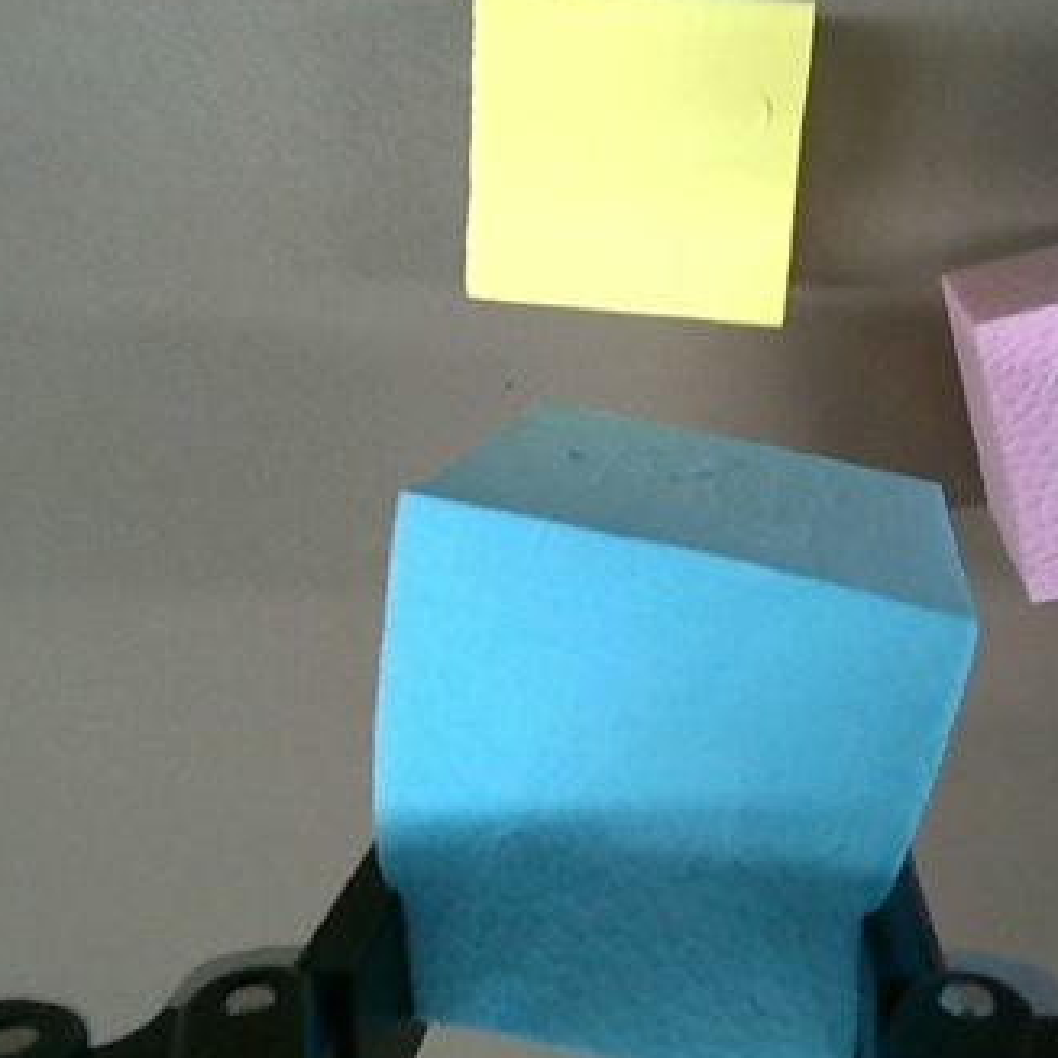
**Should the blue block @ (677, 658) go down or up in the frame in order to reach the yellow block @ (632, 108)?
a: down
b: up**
b

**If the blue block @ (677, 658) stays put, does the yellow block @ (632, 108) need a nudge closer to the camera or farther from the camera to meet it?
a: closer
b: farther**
a

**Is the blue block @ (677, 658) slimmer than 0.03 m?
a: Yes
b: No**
b

